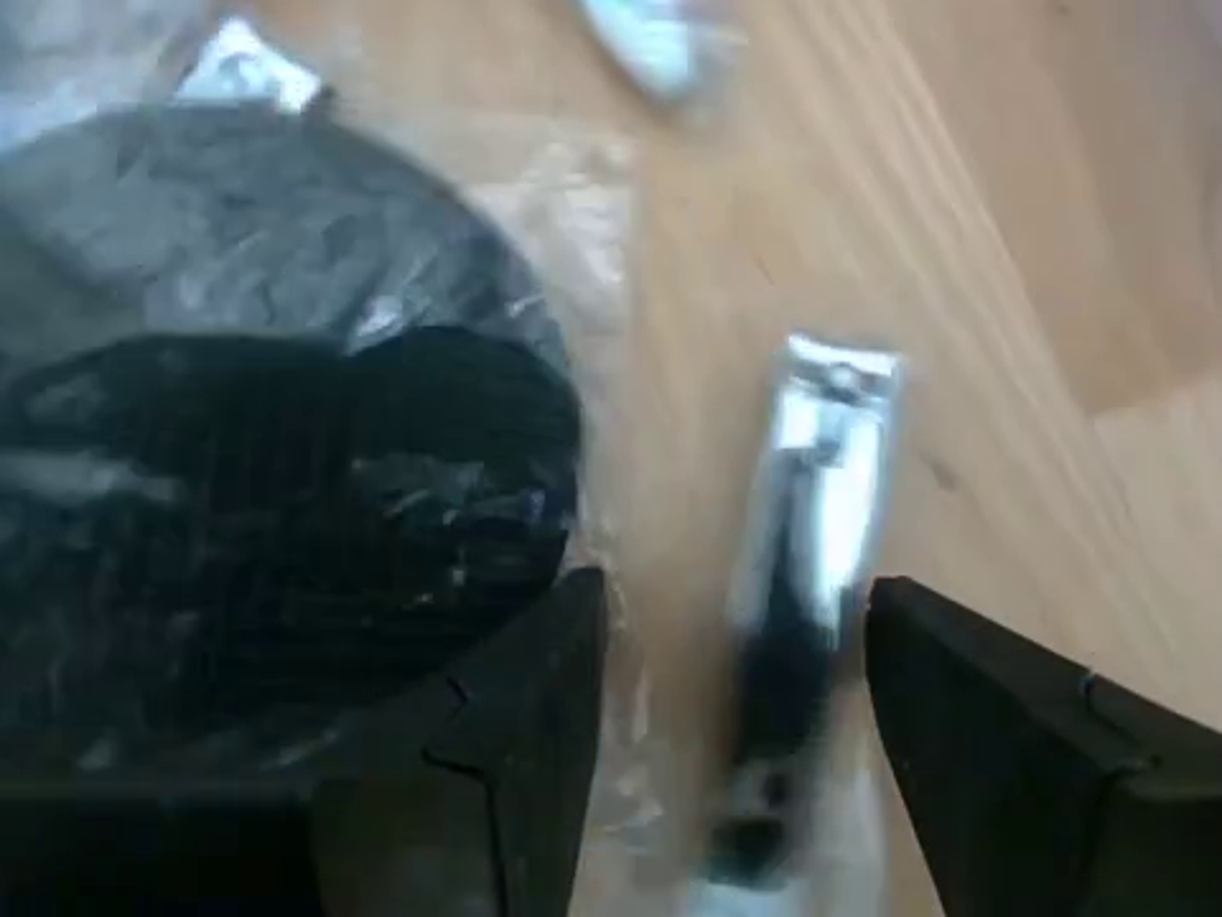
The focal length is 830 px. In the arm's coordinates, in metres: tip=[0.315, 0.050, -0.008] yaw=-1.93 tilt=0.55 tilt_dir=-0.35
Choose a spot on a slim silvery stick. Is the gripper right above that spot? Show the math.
Slim silvery stick: at (808, 551)
Going straight down, the gripper lands at: (730, 604)
Gap right in the picture ≈ 0.010 m
Gap up in the picture ≈ 0.006 m
Picture right, in the arm's axes = (cos(yaw), sin(yaw)) = (cos(-1.93), sin(-1.93)) = (-0.352, -0.936)
Picture up, in the arm's axes = (-sin(yaw), cos(yaw)) = (0.936, -0.352)
Move = gap right × picture right + gap up × picture up = 0.010 × (-0.352, -0.936) + 0.006 × (0.936, -0.352) = (0.002, -0.011) m
Target = tip + move = (0.315, 0.050) + (0.002, -0.011) = (0.317, 0.039) m
Length of the move = √(0.002² + (-0.011)²) = 0.011 m
Lined up (within 0.02 m)? 0.011 < 0.02, so yes
